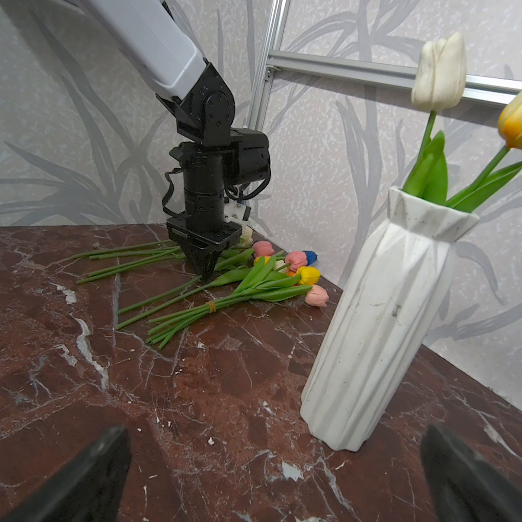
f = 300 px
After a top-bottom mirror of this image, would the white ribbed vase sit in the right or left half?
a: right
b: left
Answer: a: right
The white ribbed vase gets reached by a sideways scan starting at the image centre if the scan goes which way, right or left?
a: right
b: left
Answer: a: right
